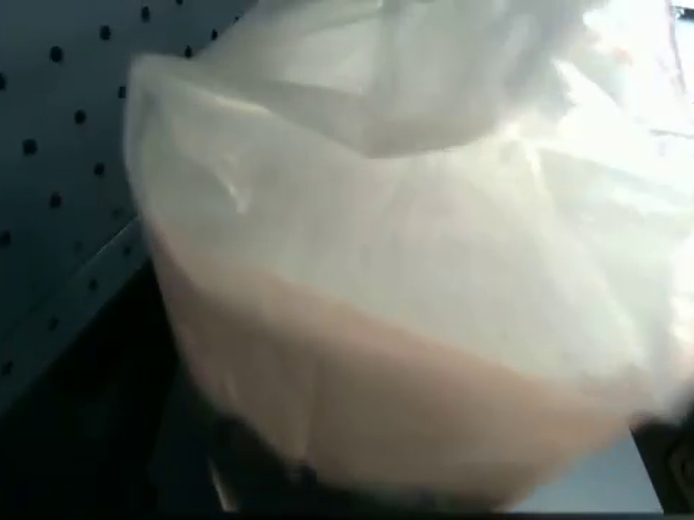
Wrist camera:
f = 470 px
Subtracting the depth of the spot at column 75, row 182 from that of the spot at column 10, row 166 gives -29 mm.
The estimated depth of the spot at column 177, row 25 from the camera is 228 mm.
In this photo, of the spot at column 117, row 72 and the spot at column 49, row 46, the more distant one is the spot at column 117, row 72.
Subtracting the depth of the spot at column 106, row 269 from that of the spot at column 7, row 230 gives -55 mm.
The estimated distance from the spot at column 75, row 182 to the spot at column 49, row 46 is 52 mm.
